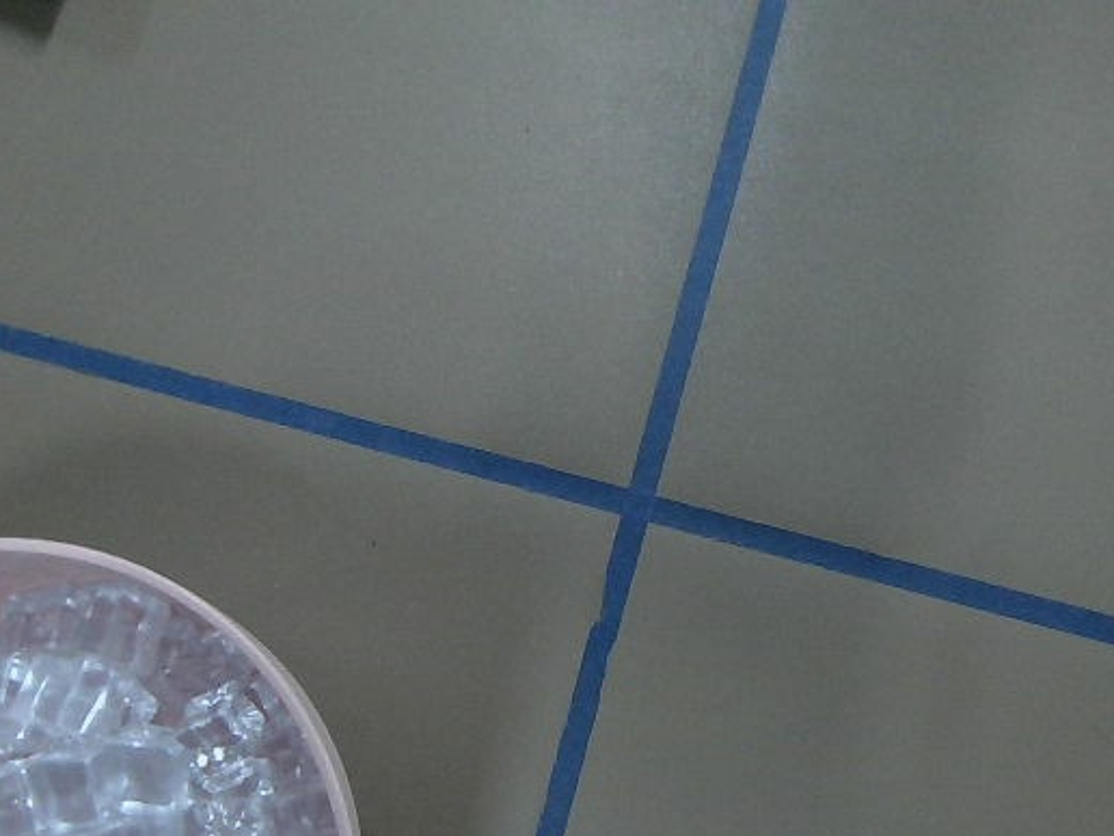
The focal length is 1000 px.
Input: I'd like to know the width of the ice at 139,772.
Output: ~2.8 centimetres
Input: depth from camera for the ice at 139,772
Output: ~30.0 centimetres
